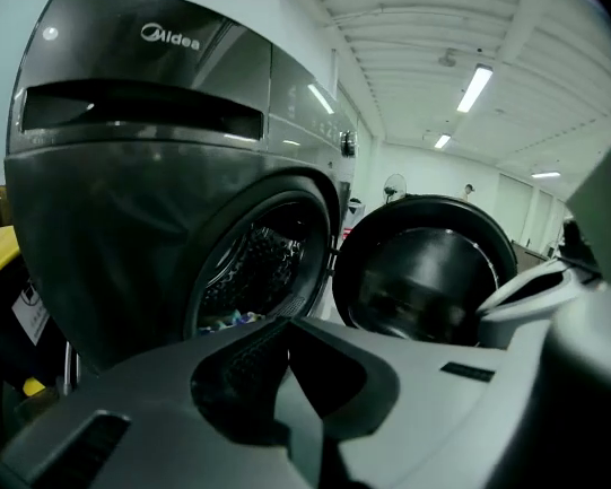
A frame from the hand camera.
Which of these is closer to the viewer: the surface at 265,153 or the surface at 267,314?
Answer: The surface at 265,153
Which is nearer to the camera, would you say: the surface at 296,306 or the surface at 426,156?
Answer: The surface at 296,306
Tell which is farther away: the surface at 224,147 or the surface at 416,133.
Answer: The surface at 416,133
what depth is the surface at 300,260 at
Report lengths in centimeters.
Answer: 47.8 cm
